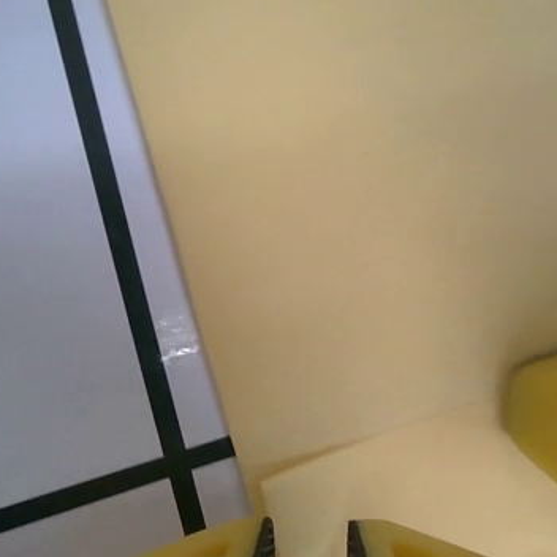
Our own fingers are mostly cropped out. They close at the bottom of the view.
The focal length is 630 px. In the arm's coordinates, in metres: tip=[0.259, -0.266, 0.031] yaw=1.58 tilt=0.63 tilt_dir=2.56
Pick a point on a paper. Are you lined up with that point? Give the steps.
Paper: at (432, 174)
Spot straight below the gripper: (264, 511)
Gap right in the picture ≈ 0.035 m
Gap up in the picture ≈ 0.066 m
Picture right, in the arm's axes = (cos(yaw), sin(yaw)) = (cos(1.58), sin(1.58)) = (-0.009, 1.000)
Picture up, in the arm's axes = (-sin(yaw), cos(yaw)) = (-1.000, -0.009)
Move = gap right · picture right + gap up · picture up = 0.035 · (-0.009, 1.000) + 0.066 · (-1.000, -0.009) = (-0.066, 0.034) m
New position = tip + move = (0.259, -0.266) + (-0.066, 0.034) = (0.193, -0.232) m
Distance to move = √((-0.066)² + 0.034²) = 0.074 m
Lined up (within 0.02 m)? 0.074 ≥ 0.02, so no
